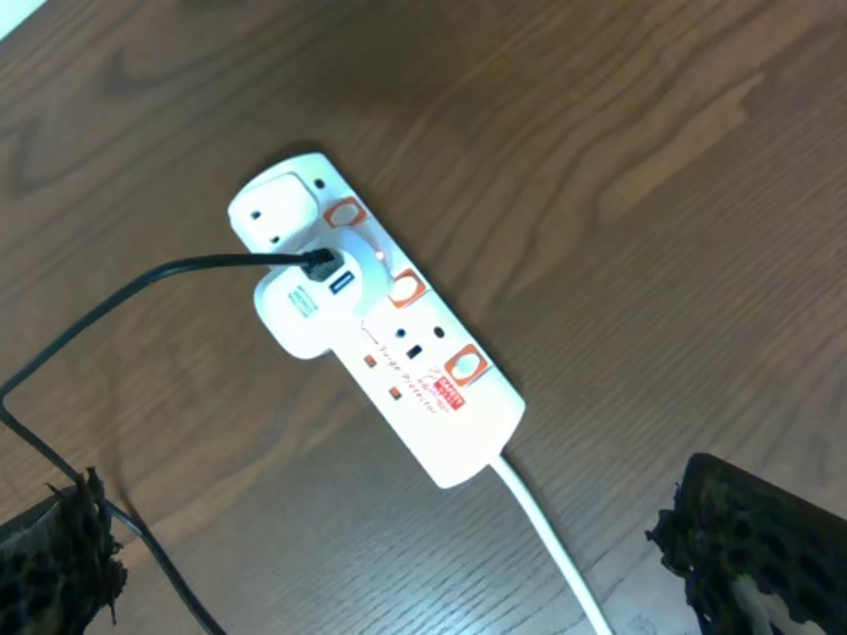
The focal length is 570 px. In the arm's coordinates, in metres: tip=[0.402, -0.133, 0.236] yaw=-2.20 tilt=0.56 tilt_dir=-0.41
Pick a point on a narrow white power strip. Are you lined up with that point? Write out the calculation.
Narrow white power strip: pixel (359, 307)
Where the gripper would land: (427, 427)
Gap right in the image ≈ -0.033 m
Gap up in the image ≈ 0.062 m
Image right, in the arm's axes = (cos(yaw), sin(yaw)) = (cos(-2.20), sin(-2.20)) = (-0.589, -0.808)
Image up, in the arm's axes = (-sin(yaw), cos(yaw)) = (0.808, -0.589)
Move = gap right * image right + gap up * image up = -0.033 * (-0.589, -0.808) + 0.062 * (0.808, -0.589) = (0.070, -0.010) m
Target = tip + move = (0.402, -0.133) + (0.070, -0.010) = (0.472, -0.143) m
Length of the move = sqrt(0.070^2 + (-0.010)^2) = 0.071 m
Lined up (within 0.02 m)? 0.071 >= 0.02, so no
